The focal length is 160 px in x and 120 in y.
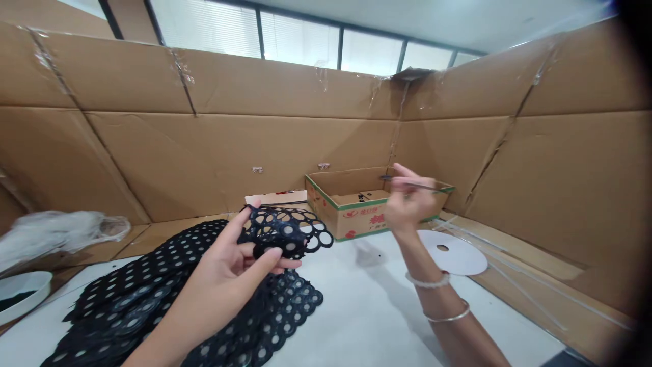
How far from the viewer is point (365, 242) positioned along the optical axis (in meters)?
0.478

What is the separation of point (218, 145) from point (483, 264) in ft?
2.700

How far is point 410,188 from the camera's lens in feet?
0.752

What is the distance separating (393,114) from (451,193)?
434 millimetres

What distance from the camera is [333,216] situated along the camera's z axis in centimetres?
44.6

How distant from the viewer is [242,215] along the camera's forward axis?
17.2 cm

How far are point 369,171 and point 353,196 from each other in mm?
168

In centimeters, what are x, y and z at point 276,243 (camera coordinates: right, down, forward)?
(-4.5, 8.8, 17.4)

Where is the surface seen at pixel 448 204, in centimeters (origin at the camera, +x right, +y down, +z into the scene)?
(43.3, 10.4, 54.4)

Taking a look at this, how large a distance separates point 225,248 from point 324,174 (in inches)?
21.40

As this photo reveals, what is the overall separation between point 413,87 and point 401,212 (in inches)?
25.15

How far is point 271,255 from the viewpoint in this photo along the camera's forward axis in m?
0.160

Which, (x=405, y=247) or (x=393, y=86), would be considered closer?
(x=405, y=247)

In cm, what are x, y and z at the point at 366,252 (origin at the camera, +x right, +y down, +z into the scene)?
(12.8, 25.8, 44.1)

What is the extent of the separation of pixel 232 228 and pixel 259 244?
3.5 cm

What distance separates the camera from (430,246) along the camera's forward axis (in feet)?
1.499

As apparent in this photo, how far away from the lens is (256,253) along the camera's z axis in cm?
16.5

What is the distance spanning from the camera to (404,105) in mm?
615

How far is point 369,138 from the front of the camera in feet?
2.142
